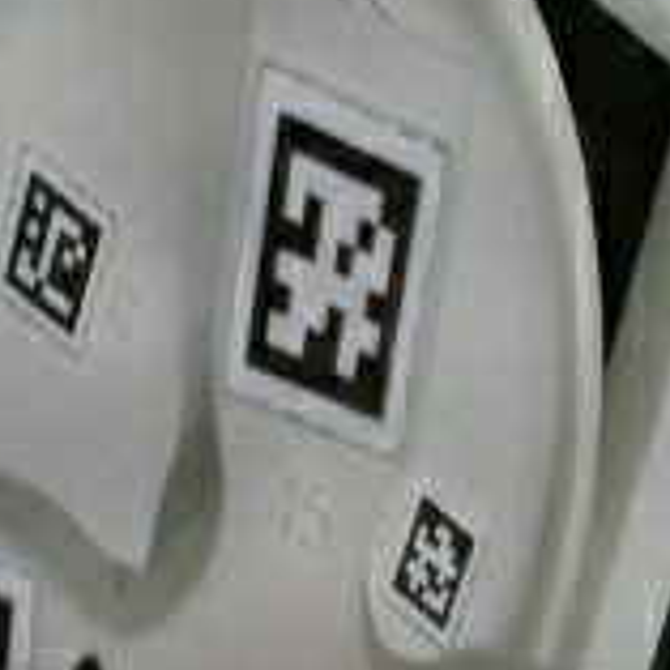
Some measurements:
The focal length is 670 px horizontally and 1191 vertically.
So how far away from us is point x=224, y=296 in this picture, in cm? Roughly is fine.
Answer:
9 centimetres from the camera.
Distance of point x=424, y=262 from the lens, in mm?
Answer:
Its depth is about 91 millimetres.
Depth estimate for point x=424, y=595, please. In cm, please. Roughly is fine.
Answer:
Depth: 22 centimetres.
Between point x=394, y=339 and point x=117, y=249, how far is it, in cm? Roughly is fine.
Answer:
approx 12 centimetres
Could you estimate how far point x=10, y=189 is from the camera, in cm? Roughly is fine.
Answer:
Roughly 19 centimetres from the viewpoint.
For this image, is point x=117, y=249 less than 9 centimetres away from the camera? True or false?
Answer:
false
